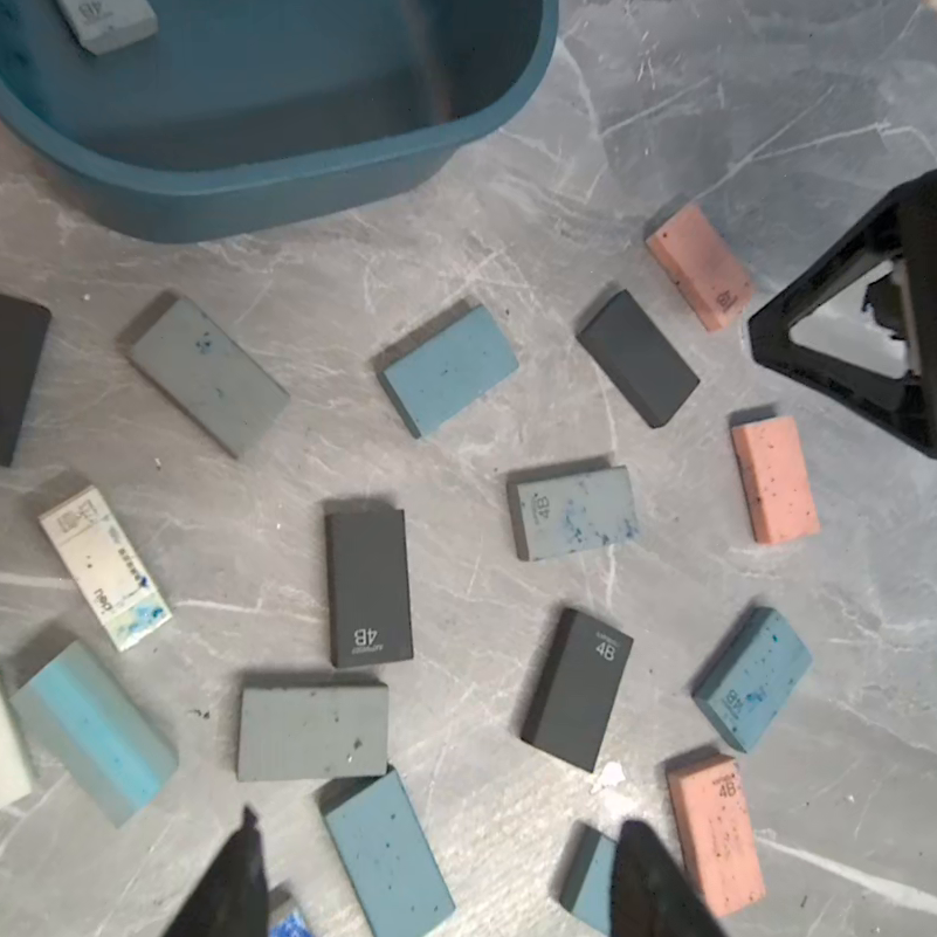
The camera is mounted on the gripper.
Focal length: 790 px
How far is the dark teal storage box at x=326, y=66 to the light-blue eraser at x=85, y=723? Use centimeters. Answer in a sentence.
The distance of the dark teal storage box at x=326, y=66 from the light-blue eraser at x=85, y=723 is about 21.1 centimeters.
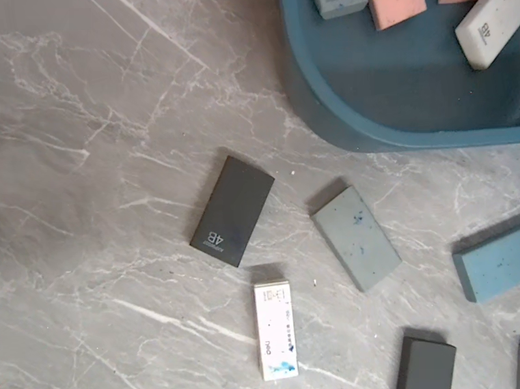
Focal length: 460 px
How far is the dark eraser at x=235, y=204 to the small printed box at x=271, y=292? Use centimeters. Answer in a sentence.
The distance of the dark eraser at x=235, y=204 from the small printed box at x=271, y=292 is about 4.2 centimeters.
